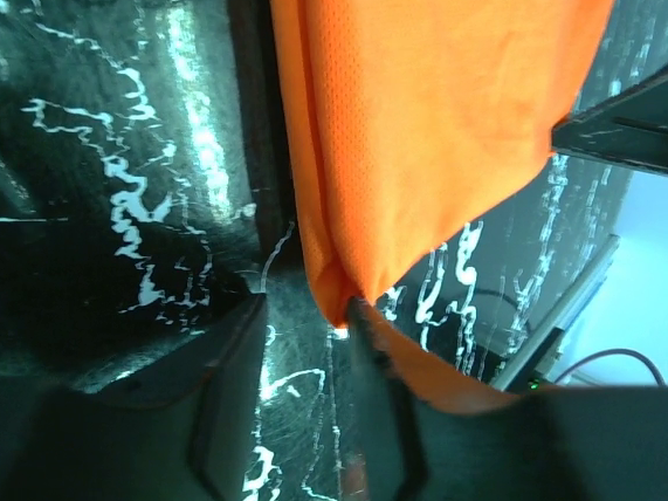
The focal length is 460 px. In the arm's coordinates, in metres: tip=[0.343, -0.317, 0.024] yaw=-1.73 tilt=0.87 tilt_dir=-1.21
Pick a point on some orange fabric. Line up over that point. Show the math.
Orange fabric: pixel (431, 75)
Spot straight below the gripper: (276, 292)
Offset right in the picture: about 0.061 m
Offset up in the picture: about 0.068 m
Picture right, in the arm's axes = (cos(yaw), sin(yaw)) = (cos(-1.73), sin(-1.73)) = (-0.159, -0.987)
Picture up, in the arm's axes = (-sin(yaw), cos(yaw)) = (0.987, -0.159)
Move = offset right * picture right + offset up * picture up = 0.061 * (-0.159, -0.987) + 0.068 * (0.987, -0.159) = (0.057, -0.071) m
Goal = tip + move = (0.343, -0.317) + (0.057, -0.071) = (0.400, -0.388) m
Distance to move = sqrt(0.057^2 + (-0.071)^2) = 0.091 m
Lined up before moving (within 0.02 m)? 0.091 >= 0.02, so no
